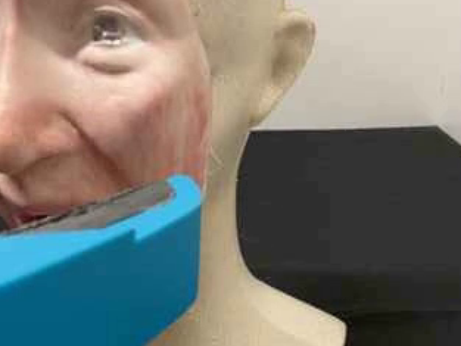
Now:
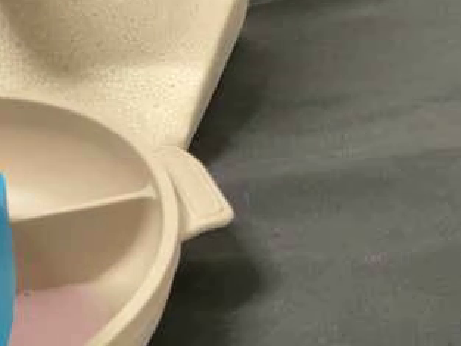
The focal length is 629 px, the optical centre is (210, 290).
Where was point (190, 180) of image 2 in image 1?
out of view
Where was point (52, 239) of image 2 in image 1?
out of view
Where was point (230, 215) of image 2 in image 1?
out of view
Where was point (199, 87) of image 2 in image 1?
out of view
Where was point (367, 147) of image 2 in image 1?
out of view
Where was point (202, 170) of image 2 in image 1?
out of view
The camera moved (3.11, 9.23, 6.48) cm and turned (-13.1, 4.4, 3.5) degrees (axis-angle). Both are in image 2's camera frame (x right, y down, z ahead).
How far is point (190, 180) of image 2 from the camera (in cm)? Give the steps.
Same point in image 1: out of view, so can't triangulate
Depth ≈ 21.6 cm
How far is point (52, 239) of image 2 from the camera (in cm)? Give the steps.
Same point in image 1: out of view, so can't triangulate
Depth ≈ 21.1 cm
